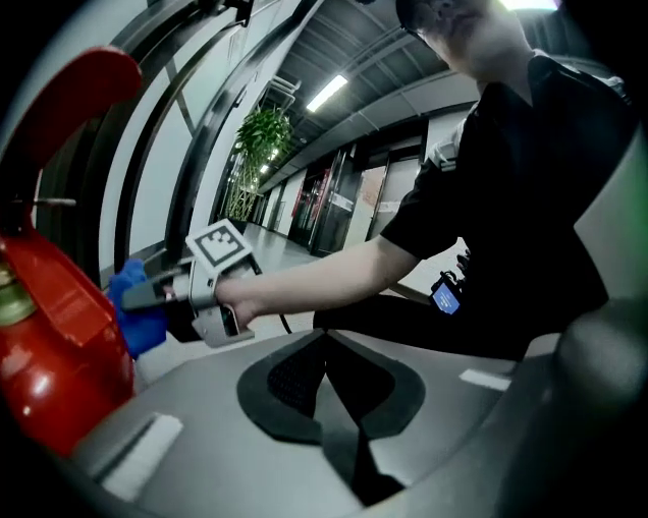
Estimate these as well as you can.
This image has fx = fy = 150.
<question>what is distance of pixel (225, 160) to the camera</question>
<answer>Somewhere near 1490 mm.</answer>
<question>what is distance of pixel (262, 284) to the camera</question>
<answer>Somewhere near 206 mm.</answer>
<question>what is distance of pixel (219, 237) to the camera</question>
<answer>Somewhere near 179 mm.</answer>
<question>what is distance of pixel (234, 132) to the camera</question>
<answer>Somewhere near 1308 mm.</answer>
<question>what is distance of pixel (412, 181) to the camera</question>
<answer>Somewhere near 2402 mm.</answer>
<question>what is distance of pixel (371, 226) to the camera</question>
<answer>Somewhere near 3198 mm.</answer>
